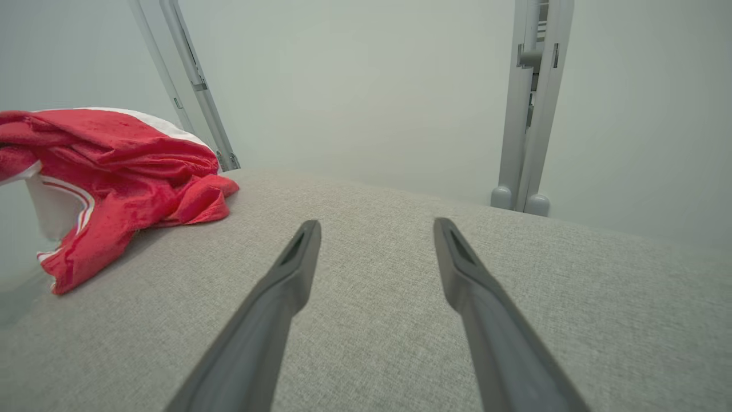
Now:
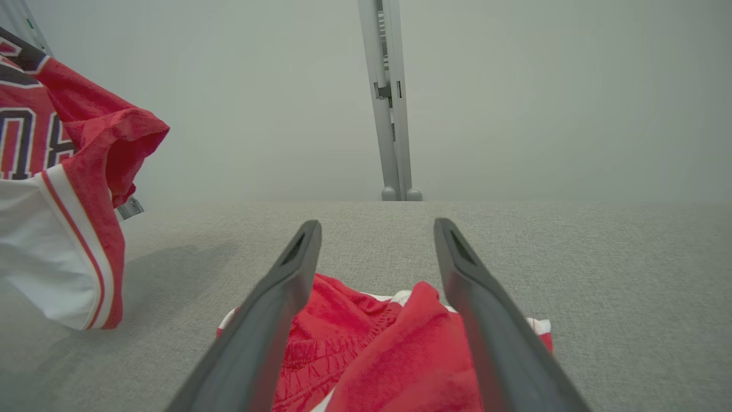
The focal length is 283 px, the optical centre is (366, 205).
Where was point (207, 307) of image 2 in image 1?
hidden
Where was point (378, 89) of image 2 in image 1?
[522, 54]
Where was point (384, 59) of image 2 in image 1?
[542, 12]
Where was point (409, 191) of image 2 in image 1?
[533, 197]
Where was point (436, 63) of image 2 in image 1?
[628, 19]
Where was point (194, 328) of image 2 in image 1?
hidden
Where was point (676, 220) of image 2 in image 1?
out of view
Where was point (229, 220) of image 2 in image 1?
[307, 200]
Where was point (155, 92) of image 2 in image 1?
[260, 47]
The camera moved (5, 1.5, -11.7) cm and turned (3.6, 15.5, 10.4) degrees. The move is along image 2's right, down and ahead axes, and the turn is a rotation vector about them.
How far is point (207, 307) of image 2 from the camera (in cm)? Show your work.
In image 1: hidden, so can't triangulate
Depth by eye: about 28.4 cm
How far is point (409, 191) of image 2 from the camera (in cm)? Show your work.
In image 1: (533, 197)
Lens distortion: small
Corrected for the turn = (533, 197) rotated by (-3.6, -15.5, -10.4) degrees = (440, 194)
Parallax in x = 440 - 409 = 31 px
Pixels from centre = 440 - 366 = 74 px
Depth = (focal length * move right - pixels from centre * move ahead) / parallax = (283 * 5 - 74 * (-11.7)) / 31 = (1415 - (-865.8)) / 31 = 2280.8 / 31 = 73.6 cm
